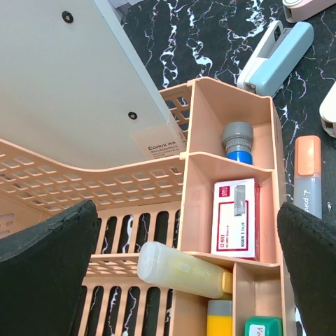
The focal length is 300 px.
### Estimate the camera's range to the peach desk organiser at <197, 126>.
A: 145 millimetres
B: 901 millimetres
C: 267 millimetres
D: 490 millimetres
C

